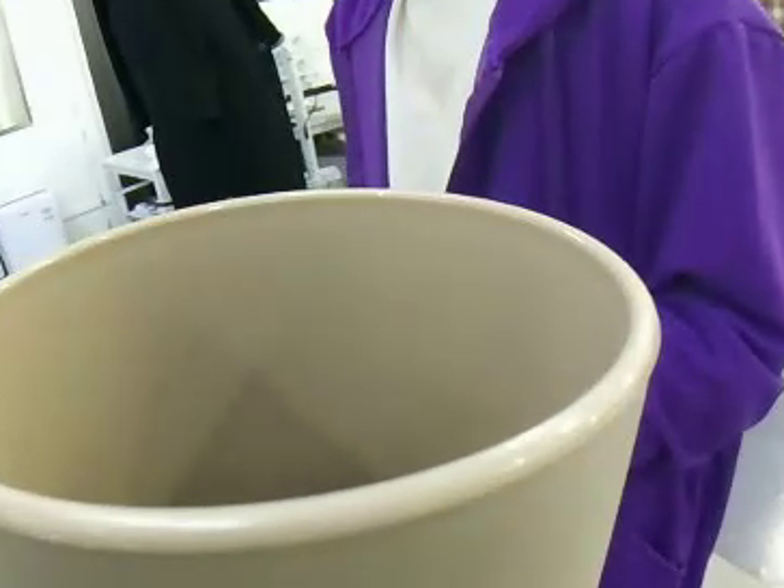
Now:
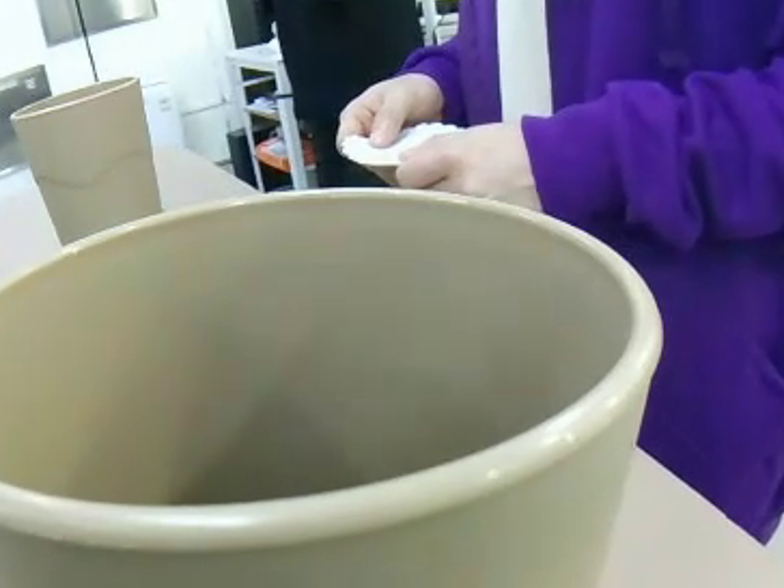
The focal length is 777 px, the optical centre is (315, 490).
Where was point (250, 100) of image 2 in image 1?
[131, 206]
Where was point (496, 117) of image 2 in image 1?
hidden
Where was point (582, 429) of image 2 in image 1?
on the gripper
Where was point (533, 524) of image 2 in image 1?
on the gripper
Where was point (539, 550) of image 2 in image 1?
on the gripper
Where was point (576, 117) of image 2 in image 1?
hidden
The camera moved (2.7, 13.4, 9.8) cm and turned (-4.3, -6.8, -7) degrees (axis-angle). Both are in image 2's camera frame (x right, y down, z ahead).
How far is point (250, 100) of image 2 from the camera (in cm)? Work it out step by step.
In image 1: (131, 206)
Lens distortion: too large to triangulate
Estimated depth ≈ 318.0 cm
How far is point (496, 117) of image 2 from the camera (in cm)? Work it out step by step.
In image 1: hidden, so can't triangulate
Estimated depth ≈ 53.4 cm
